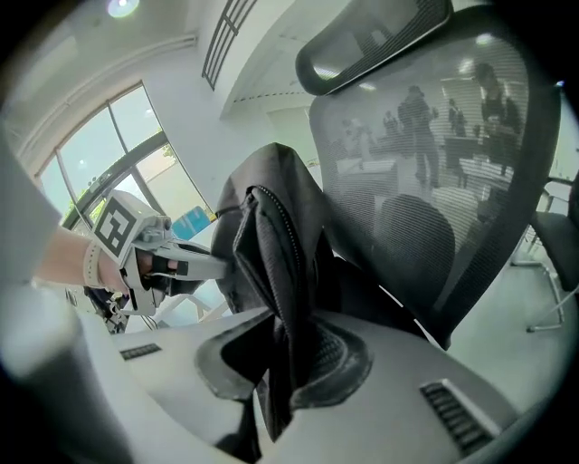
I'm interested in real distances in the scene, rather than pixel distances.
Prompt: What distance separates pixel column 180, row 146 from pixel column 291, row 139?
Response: Close to 2.83 metres.

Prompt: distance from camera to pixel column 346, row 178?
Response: That's 0.32 metres.

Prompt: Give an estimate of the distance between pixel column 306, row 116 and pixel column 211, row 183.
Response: About 3.53 metres, straight-line.

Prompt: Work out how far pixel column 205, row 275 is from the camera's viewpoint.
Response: 0.18 metres, roughly.

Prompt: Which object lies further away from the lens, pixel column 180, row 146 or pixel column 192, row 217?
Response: I think pixel column 180, row 146.

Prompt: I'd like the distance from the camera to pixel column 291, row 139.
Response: I'd say 3.42 metres.

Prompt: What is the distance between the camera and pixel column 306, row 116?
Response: 3.46 metres.

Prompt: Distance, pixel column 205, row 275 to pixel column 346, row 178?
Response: My estimate is 0.36 metres.

